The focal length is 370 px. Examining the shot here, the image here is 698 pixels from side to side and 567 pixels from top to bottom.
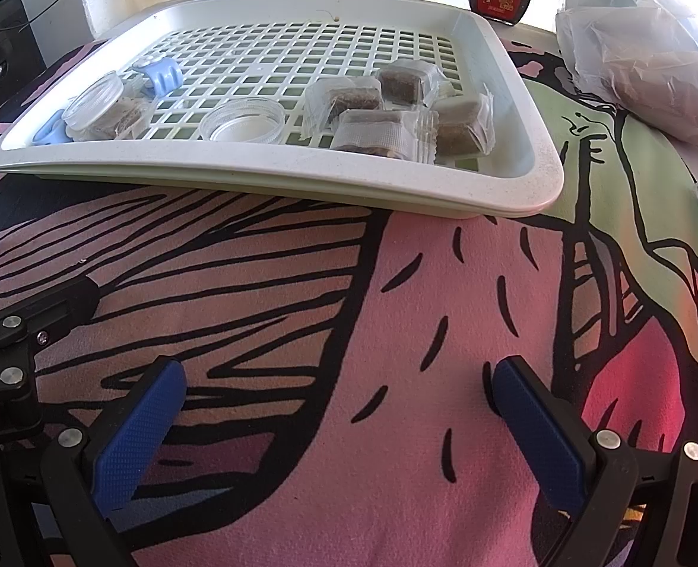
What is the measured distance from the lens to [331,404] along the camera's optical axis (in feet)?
0.360

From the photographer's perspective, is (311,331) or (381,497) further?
(311,331)

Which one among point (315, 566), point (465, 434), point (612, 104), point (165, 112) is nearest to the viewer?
point (315, 566)

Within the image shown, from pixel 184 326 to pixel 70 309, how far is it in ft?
0.148

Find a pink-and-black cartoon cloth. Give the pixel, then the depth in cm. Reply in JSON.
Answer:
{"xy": [394, 333], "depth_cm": 12.3}

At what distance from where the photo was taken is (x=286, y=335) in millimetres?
122

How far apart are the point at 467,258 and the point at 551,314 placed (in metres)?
0.041

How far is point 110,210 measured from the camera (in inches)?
5.94

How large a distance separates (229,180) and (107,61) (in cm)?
23.2

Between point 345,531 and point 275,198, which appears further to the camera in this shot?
point 275,198

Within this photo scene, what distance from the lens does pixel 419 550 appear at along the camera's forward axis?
3.26 inches

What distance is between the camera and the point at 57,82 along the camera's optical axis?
17.3 centimetres

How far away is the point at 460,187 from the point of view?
11.3 cm

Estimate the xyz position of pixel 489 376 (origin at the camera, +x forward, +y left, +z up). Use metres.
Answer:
(0.114, -0.047, -0.032)

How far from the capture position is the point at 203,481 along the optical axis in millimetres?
93

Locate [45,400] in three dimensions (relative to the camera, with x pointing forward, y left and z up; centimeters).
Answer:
(10.0, 11.6, -4.8)

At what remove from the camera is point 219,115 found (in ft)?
0.524

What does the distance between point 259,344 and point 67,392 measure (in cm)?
8.0
